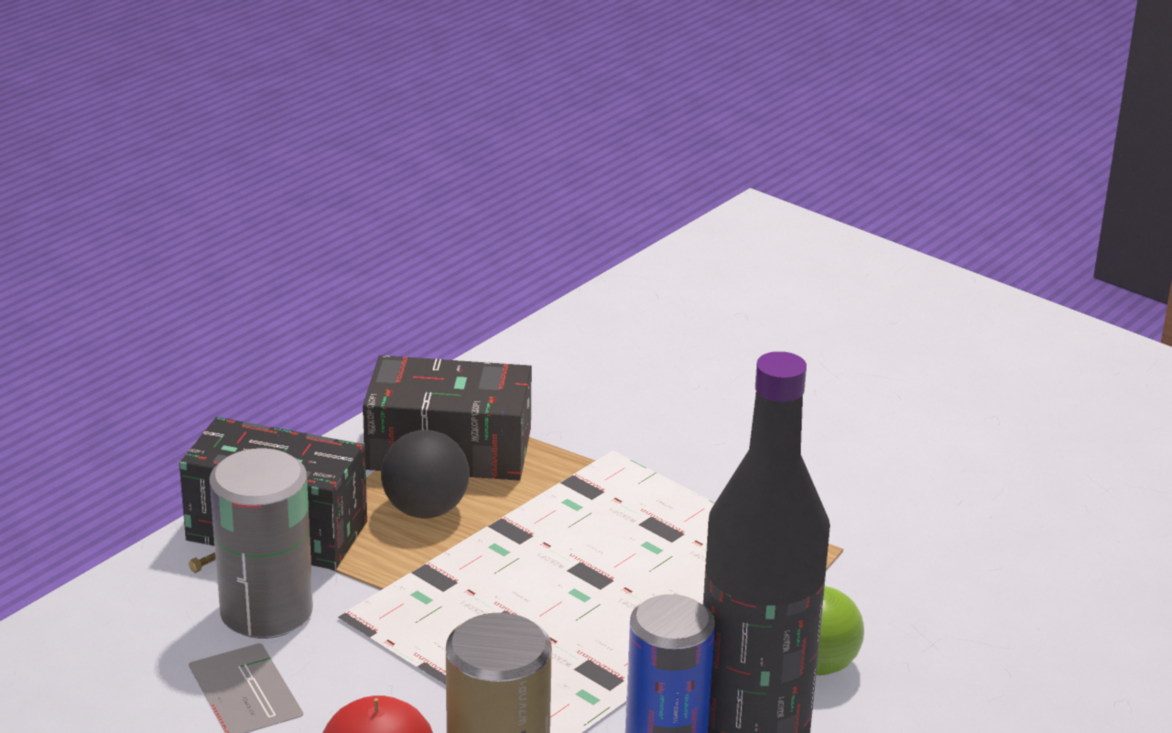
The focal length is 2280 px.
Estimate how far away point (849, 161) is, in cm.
388.4
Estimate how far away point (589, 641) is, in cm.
160.6
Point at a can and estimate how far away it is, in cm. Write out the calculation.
Pixel: (262, 542)
Edges: (256, 449), (268, 638)
Size in pixels = √((268 − 256)² + (638 − 449)²) = 189 px
True size ≈ 13.4 cm
Depth = focal length × true size ÷ size in pixels = 2280 × 13.4 ÷ 189 = 161.7 cm
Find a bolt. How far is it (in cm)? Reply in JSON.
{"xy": [200, 563], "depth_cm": 166.7}
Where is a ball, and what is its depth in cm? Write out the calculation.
Pixel: (425, 474)
Edges: (381, 474), (469, 474)
Size in pixels = 469 − 381 = 88 px
True size ≈ 6.5 cm
Depth = focal length × true size ÷ size in pixels = 2280 × 6.5 ÷ 88 = 168.4 cm
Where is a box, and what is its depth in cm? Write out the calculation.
Pixel: (451, 410)
Edges: (363, 412), (530, 423)
Size in pixels = √((530 − 363)² + (423 − 412)²) = 167 px
True size ≈ 12.9 cm
Depth = focal length × true size ÷ size in pixels = 2280 × 12.9 ÷ 167 = 176.1 cm
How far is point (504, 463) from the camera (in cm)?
176.7
